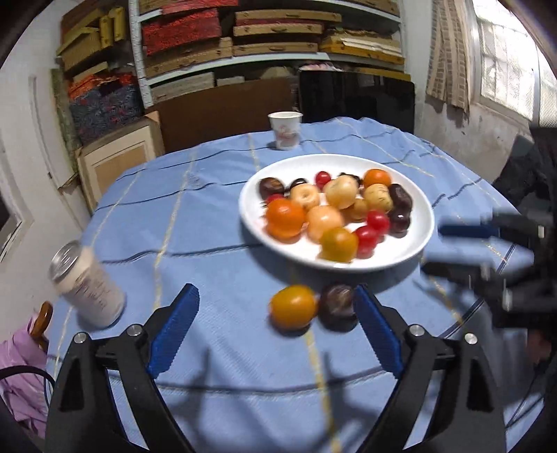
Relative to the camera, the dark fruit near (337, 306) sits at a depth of 17 centimetres.
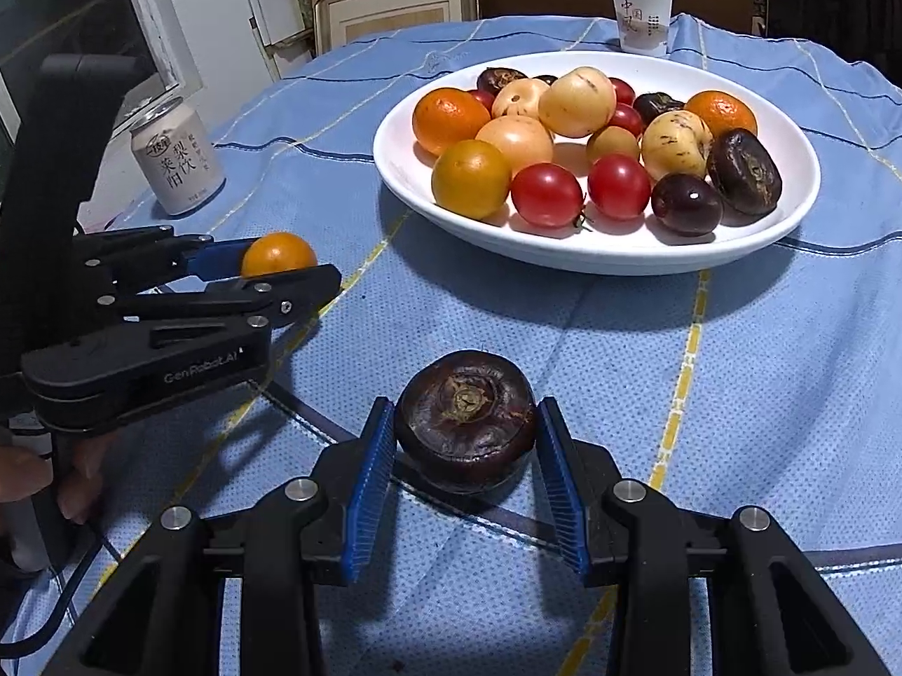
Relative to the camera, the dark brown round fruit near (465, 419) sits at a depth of 11 centimetres.
